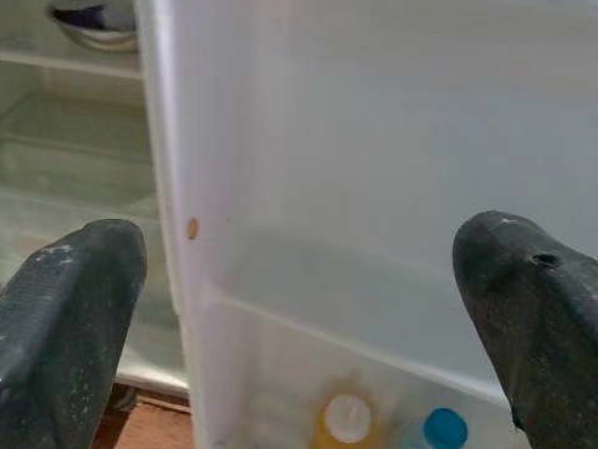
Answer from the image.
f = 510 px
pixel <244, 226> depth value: 32 cm
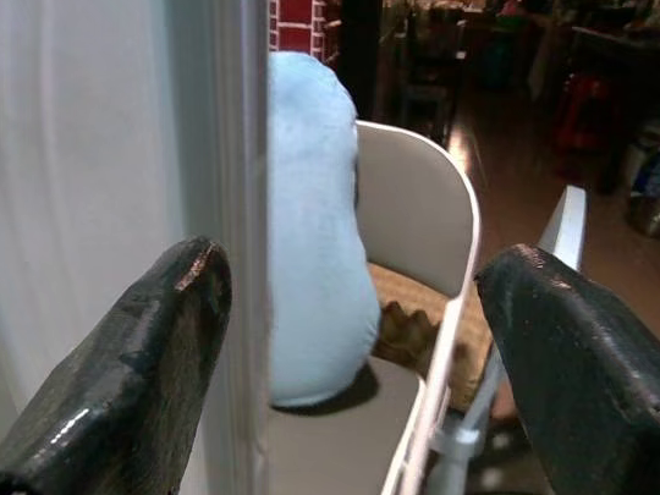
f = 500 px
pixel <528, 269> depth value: 9 cm
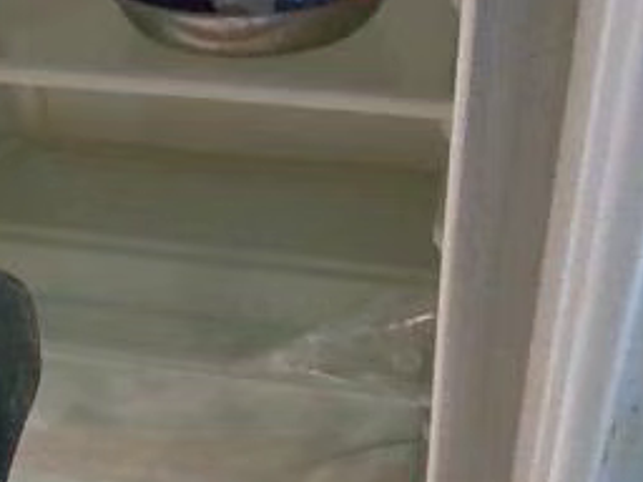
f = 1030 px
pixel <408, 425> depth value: 54 cm
